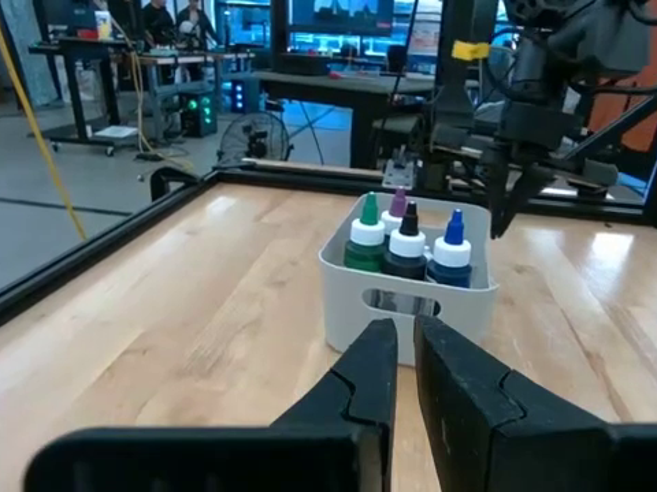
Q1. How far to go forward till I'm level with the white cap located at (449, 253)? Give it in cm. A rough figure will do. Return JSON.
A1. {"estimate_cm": 22}

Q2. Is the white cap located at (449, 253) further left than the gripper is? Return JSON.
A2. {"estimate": false}

